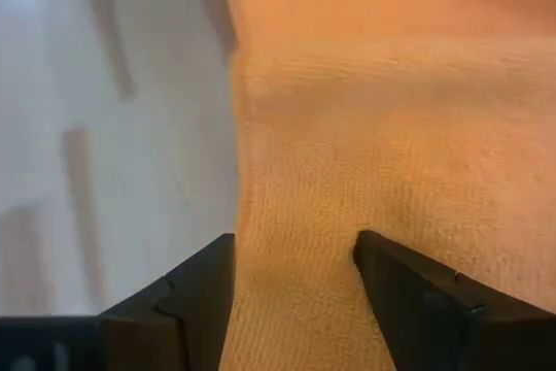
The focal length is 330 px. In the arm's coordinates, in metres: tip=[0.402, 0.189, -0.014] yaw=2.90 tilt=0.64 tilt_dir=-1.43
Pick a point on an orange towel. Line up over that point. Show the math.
Orange towel: at (415, 101)
Spot straight below the gripper: (297, 243)
Offset right in the image ≈ 0.042 m
Offset up in the image ≈ 0.047 m
Image right, in the arm's axes = (cos(yaw), sin(yaw)) = (cos(2.90), sin(2.90)) = (-0.971, 0.239)
Image up, in the arm's axes = (-sin(yaw), cos(yaw)) = (-0.239, -0.971)
Move = offset right × image right + offset up × image up = 0.042 × (-0.971, 0.239) + 0.047 × (-0.239, -0.971) = (-0.052, -0.036) m
Goal = tip + move = (0.402, 0.189) + (-0.052, -0.036) = (0.350, 0.153) m
Distance to move = √((-0.052)² + (-0.036)²) = 0.063 m
Lined up before moving (within 0.02 m)? 0.063 ≥ 0.02, so no
